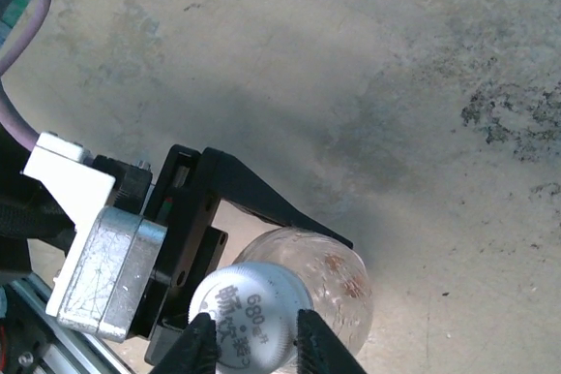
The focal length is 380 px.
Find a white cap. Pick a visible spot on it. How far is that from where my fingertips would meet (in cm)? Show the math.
Where the fingertips would meet: pixel (257, 331), depth: about 9.6 cm
White cap: pixel (250, 332), depth: about 9.9 cm
Ahead = object depth - fingertip depth = 9.9 - 9.6 = 0.3 cm
Right of the fingertips: about -0.2 cm
Down from the fingertips: about 0.1 cm
Total distance = sqrt(ahead^2 + right^2 + down^2) = sqrt(0.3^2 + (-0.2)^2 + 0.1^2) = 0.4 cm
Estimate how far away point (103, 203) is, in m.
0.132
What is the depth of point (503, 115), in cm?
32.7
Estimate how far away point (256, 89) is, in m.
0.405
